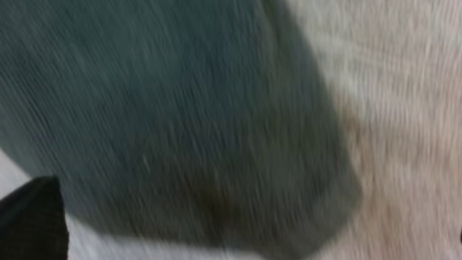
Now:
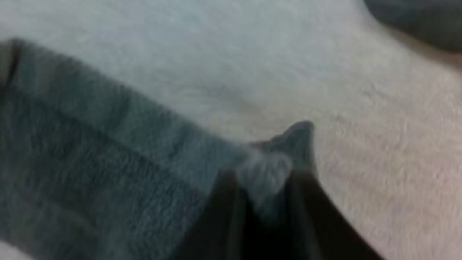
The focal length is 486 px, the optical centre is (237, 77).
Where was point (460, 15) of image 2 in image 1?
out of view
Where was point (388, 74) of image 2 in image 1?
out of view
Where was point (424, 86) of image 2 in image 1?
out of view
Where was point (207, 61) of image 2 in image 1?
out of view
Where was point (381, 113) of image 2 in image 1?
out of view
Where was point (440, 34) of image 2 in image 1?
out of view
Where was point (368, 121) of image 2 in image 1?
out of view
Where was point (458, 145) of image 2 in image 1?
out of view
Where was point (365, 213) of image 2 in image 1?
out of view
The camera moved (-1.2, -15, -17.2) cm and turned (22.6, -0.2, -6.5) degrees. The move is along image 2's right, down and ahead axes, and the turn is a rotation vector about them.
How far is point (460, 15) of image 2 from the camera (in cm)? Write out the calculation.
Match in image 1: out of view, so can't triangulate
Depth by eye ≈ 44.4 cm
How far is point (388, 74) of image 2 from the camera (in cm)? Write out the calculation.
Match in image 1: out of view, so can't triangulate
Depth by eye ≈ 45.8 cm
